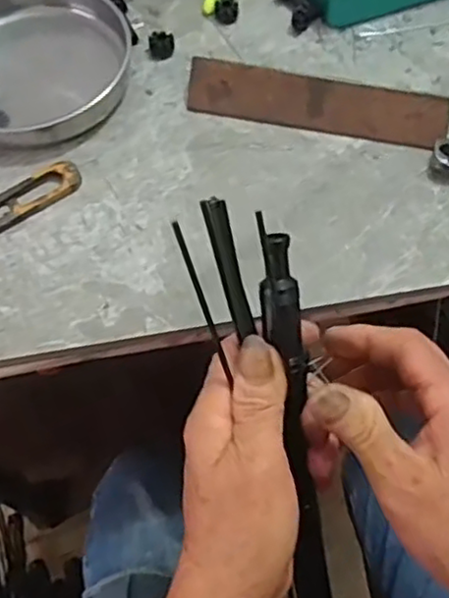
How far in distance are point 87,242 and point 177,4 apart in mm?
221

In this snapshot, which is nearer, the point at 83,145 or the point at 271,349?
the point at 271,349

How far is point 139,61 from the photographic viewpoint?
1.638 feet

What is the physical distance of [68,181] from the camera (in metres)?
0.447

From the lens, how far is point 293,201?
0.437 meters

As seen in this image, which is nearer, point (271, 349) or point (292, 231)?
point (271, 349)

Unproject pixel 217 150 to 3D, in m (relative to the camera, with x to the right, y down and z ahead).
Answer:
(-0.004, -0.103, 0.459)

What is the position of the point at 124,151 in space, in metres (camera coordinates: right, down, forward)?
(-0.067, -0.101, 0.463)

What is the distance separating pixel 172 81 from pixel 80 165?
0.321 feet

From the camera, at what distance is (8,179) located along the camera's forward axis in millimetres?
455

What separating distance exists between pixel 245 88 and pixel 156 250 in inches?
5.26

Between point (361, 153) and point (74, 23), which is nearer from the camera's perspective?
point (361, 153)

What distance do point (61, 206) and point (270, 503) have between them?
25.1 centimetres

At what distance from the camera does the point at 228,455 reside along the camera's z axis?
0.959 feet

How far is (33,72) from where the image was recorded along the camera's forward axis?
0.497 meters

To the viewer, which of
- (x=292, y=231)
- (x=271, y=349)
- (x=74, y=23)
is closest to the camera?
(x=271, y=349)

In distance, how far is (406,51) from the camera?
0.498m

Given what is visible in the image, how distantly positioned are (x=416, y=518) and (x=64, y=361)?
0.221 meters

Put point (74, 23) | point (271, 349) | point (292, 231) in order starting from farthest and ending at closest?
1. point (74, 23)
2. point (292, 231)
3. point (271, 349)

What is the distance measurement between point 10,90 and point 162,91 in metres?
0.108

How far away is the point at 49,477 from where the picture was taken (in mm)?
960

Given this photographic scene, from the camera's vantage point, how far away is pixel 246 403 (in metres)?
0.302

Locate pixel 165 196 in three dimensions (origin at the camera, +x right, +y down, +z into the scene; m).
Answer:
(-0.037, -0.068, 0.444)
